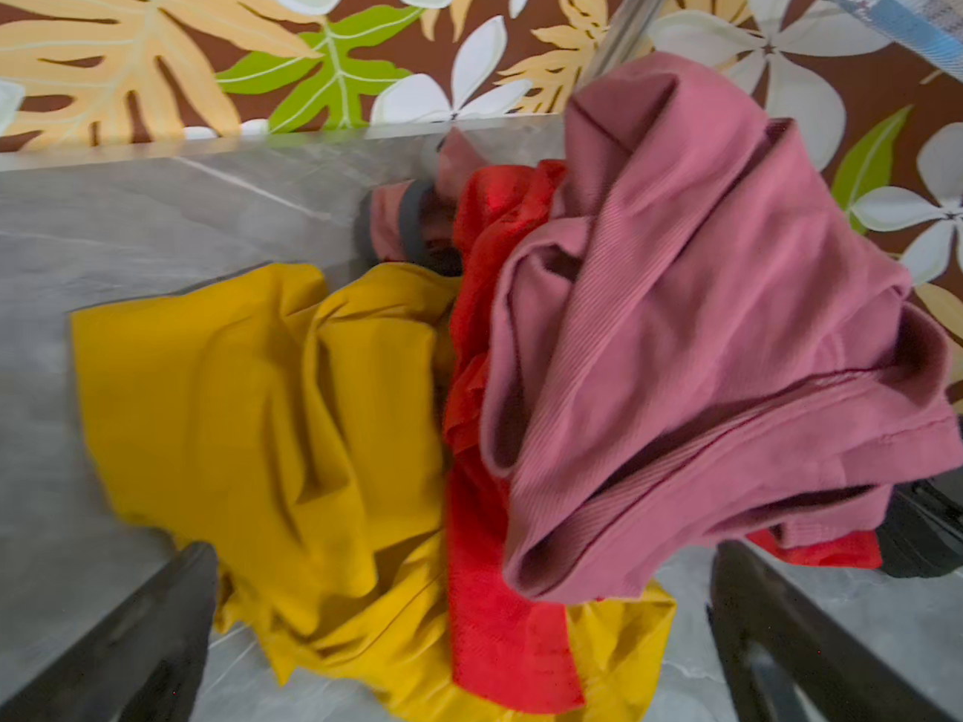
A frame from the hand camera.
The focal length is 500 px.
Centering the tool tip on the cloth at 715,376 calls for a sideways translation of 3.5 in to the right.
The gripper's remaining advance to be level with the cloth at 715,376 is 3.1 in.
